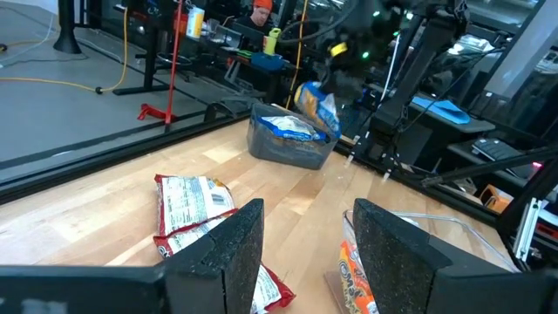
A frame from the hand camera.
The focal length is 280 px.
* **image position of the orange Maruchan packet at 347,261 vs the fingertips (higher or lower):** lower
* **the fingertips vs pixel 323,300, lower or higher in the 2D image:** higher
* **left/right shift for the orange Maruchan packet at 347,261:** 6.7 centimetres to the right
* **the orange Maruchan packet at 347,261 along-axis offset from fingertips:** 17.7 centimetres
